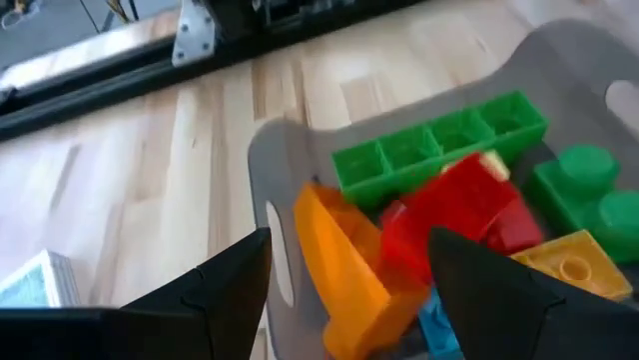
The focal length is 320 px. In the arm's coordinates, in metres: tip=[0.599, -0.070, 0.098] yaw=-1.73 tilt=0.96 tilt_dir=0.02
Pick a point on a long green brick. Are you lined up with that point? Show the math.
Long green brick: at (438, 145)
Going straight down, the gripper lands at: (370, 279)
Offset right in the image: about 0.047 m
Offset up in the image: about 0.081 m
Image right, in the arm's axes = (cos(yaw), sin(yaw)) = (cos(-1.73), sin(-1.73)) = (-0.159, -0.987)
Image up, in the arm's axes = (-sin(yaw), cos(yaw)) = (0.987, -0.159)
Move = offset right * image right + offset up * image up = 0.047 * (-0.159, -0.987) + 0.081 * (0.987, -0.159) = (0.072, -0.059) m
Goal = tip + move = (0.599, -0.070) + (0.072, -0.059) = (0.671, -0.129) m
Length of the move = sqrt(0.072^2 + (-0.059)^2) = 0.093 m
Lined up (within 0.02 m)? 0.093 >= 0.02, so no
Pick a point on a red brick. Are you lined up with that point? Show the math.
Red brick: at (464, 204)
Going straight down, the gripper lands at: (370, 279)
Offset right in the image: about 0.048 m
Offset up in the image: about 0.031 m
Image right, in the arm's axes = (cos(yaw), sin(yaw)) = (cos(-1.73), sin(-1.73)) = (-0.159, -0.987)
Image up, in the arm's axes = (-sin(yaw), cos(yaw)) = (0.987, -0.159)
Move = offset right * image right + offset up * image up = 0.048 * (-0.159, -0.987) + 0.031 * (0.987, -0.159) = (0.023, -0.052) m
Goal = tip + move = (0.599, -0.070) + (0.023, -0.052) = (0.622, -0.122) m
Length of the move = sqrt(0.023^2 + (-0.052)^2) = 0.057 m
Lined up (within 0.02 m)? 0.057 >= 0.02, so no
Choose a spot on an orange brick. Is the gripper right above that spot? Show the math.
Orange brick: at (343, 265)
Going straight down, the gripper lands at: (370, 279)
Offset right in the image: about -0.013 m
Offset up in the image: about 0.010 m
Image right, in the arm's axes = (cos(yaw), sin(yaw)) = (cos(-1.73), sin(-1.73)) = (-0.159, -0.987)
Image up, in the arm's axes = (-sin(yaw), cos(yaw)) = (0.987, -0.159)
Move = offset right * image right + offset up * image up = -0.013 * (-0.159, -0.987) + 0.010 * (0.987, -0.159) = (0.012, 0.011) m
Goal = tip + move = (0.599, -0.070) + (0.012, 0.011) = (0.611, -0.059) m
Length of the move = sqrt(0.012^2 + 0.011^2) = 0.016 m
Lined up (within 0.02 m)? 0.016 < 0.02, so yes
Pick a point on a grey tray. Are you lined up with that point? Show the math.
Grey tray: at (262, 159)
Going straight down, the gripper lands at: (370, 279)
Offset right in the image: about -0.051 m
Offset up in the image: about 0.064 m
Image right, in the arm's axes = (cos(yaw), sin(yaw)) = (cos(-1.73), sin(-1.73)) = (-0.159, -0.987)
Image up, in the arm's axes = (-sin(yaw), cos(yaw)) = (0.987, -0.159)
Move = offset right * image right + offset up * image up = -0.051 * (-0.159, -0.987) + 0.064 * (0.987, -0.159) = (0.071, 0.040) m
Goal = tip + move = (0.599, -0.070) + (0.071, 0.040) = (0.670, -0.030) m
Length of the move = sqrt(0.071^2 + 0.040^2) = 0.081 m
Lined up (within 0.02 m)? 0.081 >= 0.02, so no
